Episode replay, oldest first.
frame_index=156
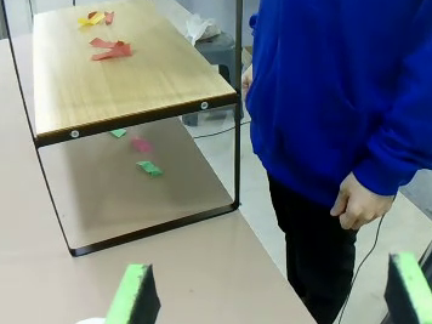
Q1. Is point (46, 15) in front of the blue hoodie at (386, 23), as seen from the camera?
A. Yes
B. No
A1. B

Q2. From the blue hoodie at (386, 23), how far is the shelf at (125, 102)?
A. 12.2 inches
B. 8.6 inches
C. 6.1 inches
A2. A

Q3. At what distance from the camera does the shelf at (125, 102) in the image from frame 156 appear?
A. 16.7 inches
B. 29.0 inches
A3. A

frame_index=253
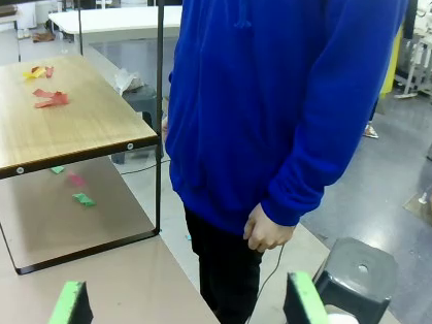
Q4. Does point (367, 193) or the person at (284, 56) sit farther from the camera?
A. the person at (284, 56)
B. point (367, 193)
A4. B

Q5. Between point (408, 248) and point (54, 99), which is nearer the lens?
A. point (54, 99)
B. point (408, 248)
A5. A

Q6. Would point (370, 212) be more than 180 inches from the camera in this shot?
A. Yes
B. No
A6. B

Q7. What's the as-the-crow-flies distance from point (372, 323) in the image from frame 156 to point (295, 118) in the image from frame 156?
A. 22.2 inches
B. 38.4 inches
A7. B

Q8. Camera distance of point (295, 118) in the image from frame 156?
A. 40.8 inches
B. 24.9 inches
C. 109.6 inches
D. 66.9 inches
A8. B

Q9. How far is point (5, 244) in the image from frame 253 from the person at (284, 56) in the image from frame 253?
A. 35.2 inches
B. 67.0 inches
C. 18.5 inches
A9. C

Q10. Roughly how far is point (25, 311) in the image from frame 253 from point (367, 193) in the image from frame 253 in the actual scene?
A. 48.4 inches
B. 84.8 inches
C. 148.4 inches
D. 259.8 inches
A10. B

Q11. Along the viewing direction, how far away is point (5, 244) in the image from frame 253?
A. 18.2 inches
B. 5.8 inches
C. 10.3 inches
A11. A

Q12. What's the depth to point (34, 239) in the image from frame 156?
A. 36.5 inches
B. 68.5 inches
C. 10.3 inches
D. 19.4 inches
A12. D

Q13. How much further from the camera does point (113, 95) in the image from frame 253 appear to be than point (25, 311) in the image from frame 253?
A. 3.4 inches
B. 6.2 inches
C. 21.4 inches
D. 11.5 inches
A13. B

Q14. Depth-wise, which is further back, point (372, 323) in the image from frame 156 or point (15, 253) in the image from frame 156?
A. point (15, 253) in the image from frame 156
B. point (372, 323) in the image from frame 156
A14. B

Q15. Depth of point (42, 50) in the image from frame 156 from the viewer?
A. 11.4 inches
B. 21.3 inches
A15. B

